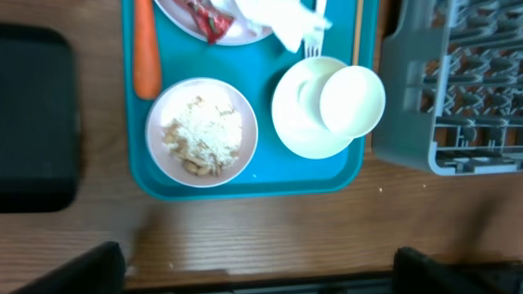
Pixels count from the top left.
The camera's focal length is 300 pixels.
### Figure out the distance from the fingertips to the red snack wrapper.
266 millimetres

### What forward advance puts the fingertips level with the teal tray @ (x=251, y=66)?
310 millimetres

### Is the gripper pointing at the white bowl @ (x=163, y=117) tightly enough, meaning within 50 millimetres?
No

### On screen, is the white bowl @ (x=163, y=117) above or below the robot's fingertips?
Above

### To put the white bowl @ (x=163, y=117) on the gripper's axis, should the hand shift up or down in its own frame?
Down

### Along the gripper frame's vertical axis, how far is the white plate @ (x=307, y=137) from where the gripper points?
83 millimetres down

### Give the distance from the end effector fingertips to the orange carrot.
281 millimetres

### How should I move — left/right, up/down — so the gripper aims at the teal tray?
10 millimetres left, 3 millimetres up

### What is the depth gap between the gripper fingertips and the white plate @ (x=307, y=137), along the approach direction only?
286 millimetres

